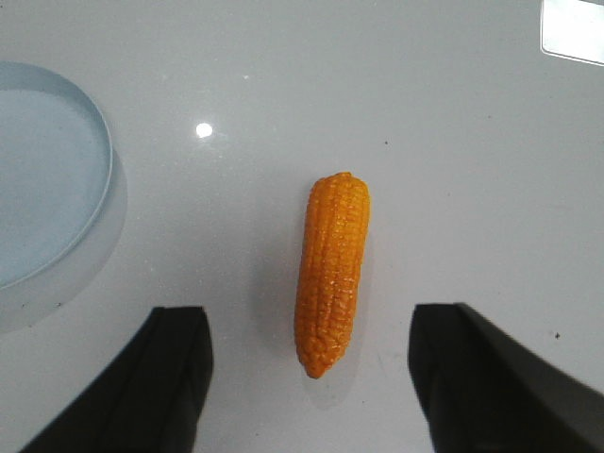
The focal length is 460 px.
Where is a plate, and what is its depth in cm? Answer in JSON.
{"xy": [55, 141], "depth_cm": 35.9}
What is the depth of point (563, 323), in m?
0.34
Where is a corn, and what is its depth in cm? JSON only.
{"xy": [338, 202], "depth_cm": 30.9}
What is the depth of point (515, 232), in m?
0.36
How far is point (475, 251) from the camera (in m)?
0.35
